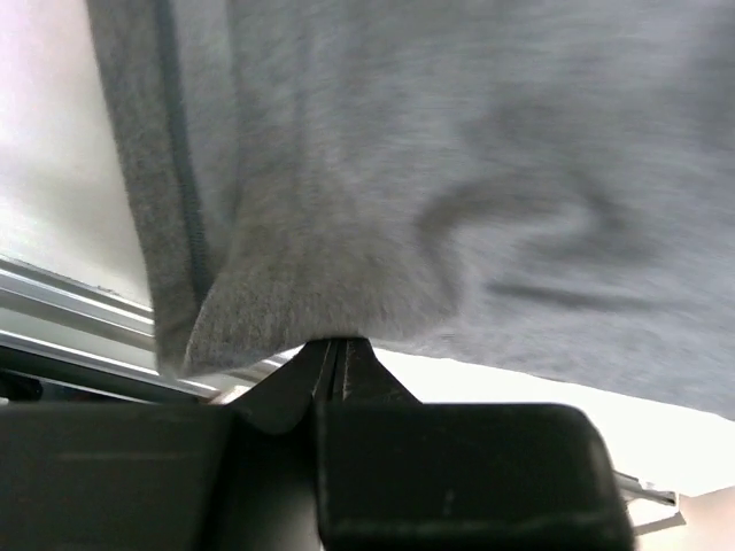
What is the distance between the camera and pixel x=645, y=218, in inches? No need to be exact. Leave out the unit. 5
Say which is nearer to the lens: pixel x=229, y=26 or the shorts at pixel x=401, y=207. pixel x=229, y=26
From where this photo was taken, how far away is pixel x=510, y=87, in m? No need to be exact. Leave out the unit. 0.11
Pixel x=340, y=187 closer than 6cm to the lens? No.
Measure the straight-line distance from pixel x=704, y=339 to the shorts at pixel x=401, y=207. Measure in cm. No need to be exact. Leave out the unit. 14
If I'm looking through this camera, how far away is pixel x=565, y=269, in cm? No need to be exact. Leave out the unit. 15
